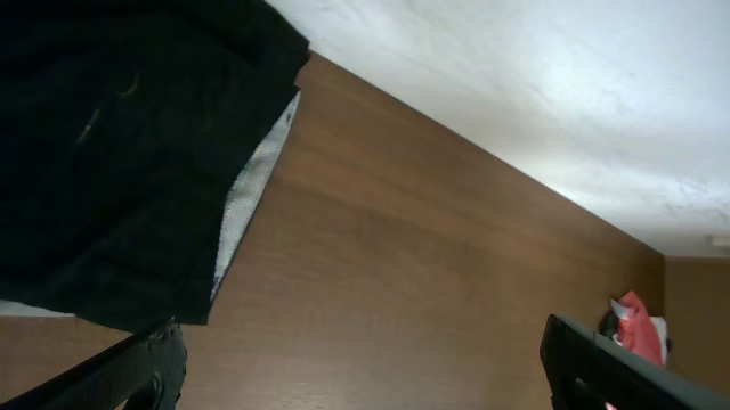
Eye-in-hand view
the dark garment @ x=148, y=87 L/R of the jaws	Left.
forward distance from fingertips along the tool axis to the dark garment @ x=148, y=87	9.0 in.
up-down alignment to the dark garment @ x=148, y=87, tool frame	Up: 1.2 in.
